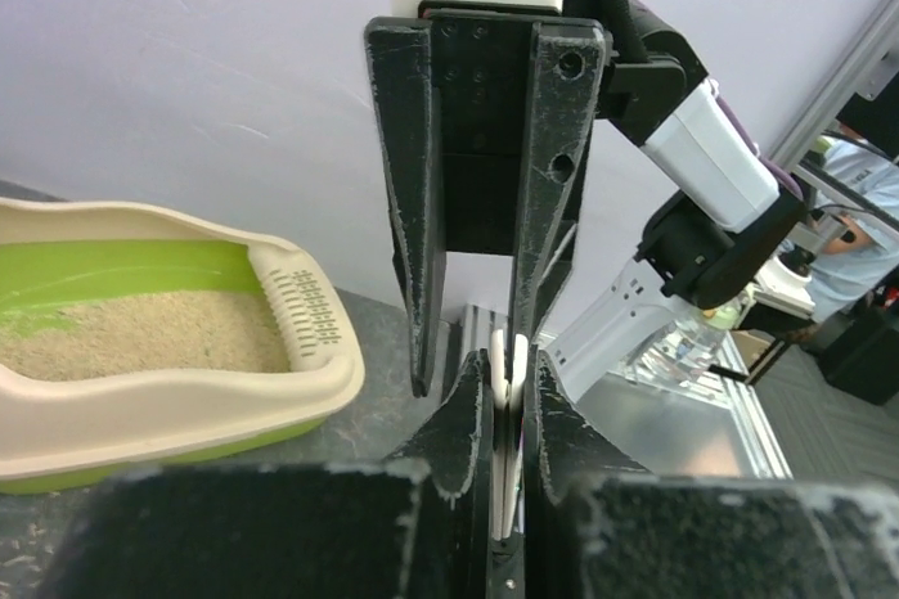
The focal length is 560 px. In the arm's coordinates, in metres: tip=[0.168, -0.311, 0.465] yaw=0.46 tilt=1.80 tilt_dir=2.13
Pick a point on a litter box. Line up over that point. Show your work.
Litter box: pixel (55, 432)
Where the gripper would land: below the picture
Offset right in the picture ≈ -0.238 m
Offset up in the picture ≈ 0.165 m
Picture right, in the arm's axes = (cos(yaw), sin(yaw)) = (cos(0.46), sin(0.46)) = (0.896, 0.444)
Picture up, in the arm's axes = (-sin(yaw), cos(yaw)) = (-0.444, 0.896)
Move = offset right × picture right + offset up × picture up = -0.238 × (0.896, 0.444) + 0.165 × (-0.444, 0.896) = (-0.287, 0.042) m
New position = tip + move = (0.168, -0.311) + (-0.287, 0.042) = (-0.119, -0.269) m
Distance to move = √((-0.287)² + 0.042²) = 0.290 m
Lined up before the move (within 0.02 m)? 0.290 ≥ 0.02, so no
